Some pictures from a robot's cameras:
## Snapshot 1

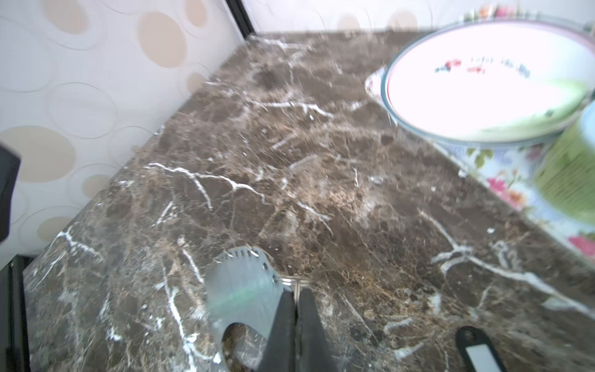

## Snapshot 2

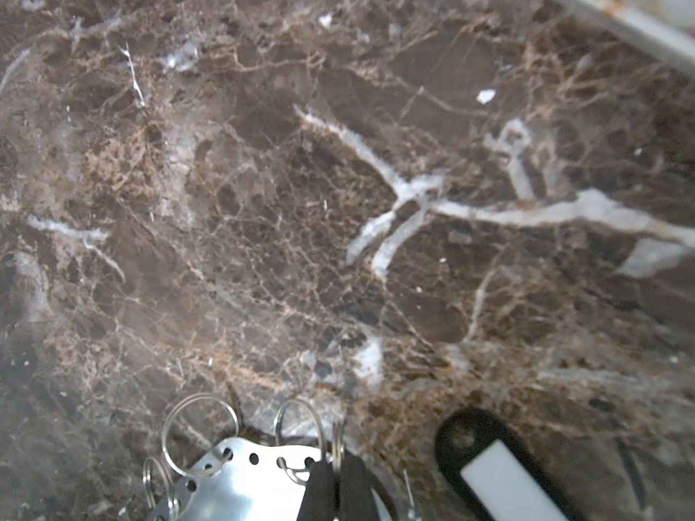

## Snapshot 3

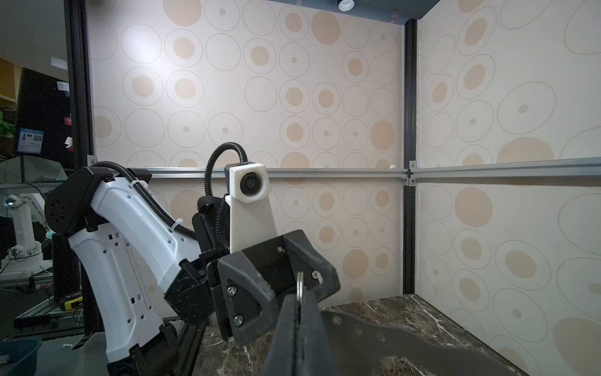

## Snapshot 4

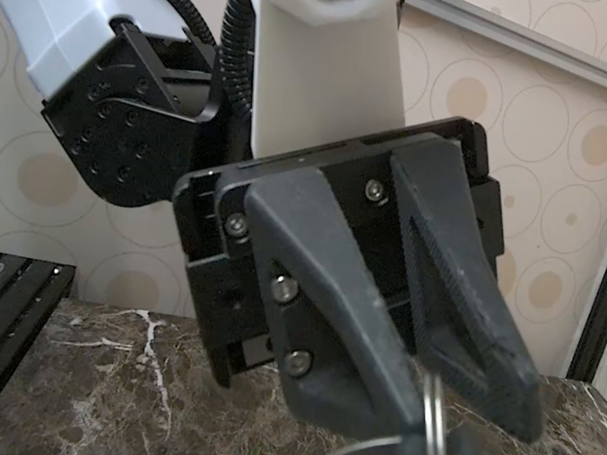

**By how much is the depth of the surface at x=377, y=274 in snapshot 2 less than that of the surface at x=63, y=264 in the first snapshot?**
25.0 centimeters

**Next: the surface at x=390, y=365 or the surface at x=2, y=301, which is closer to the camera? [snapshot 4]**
The surface at x=390, y=365

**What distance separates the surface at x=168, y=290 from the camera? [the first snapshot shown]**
26.1 centimeters

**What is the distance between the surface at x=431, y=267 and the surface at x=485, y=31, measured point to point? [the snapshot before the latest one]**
67.3 centimeters

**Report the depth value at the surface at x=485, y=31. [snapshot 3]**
55.3 centimeters

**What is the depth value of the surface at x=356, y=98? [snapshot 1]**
31.7 centimeters

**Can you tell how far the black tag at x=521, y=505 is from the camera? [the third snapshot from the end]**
9.1 centimeters

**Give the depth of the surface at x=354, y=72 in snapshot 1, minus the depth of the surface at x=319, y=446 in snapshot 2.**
23.8 centimeters

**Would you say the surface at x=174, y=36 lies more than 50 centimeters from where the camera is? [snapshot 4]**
Nope

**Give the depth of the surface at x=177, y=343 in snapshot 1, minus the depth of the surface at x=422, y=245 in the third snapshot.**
-54.9 centimeters

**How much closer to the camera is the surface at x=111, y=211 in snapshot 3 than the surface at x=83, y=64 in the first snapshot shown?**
11.4 centimeters

